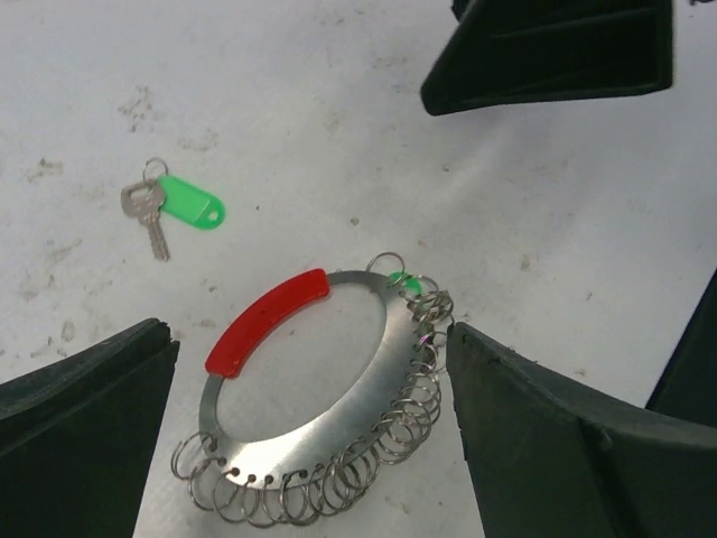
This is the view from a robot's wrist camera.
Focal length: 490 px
Operator: Are the gripper fingertips closer than 4 in to the loose keys seen at 145,213?
Robot: No.
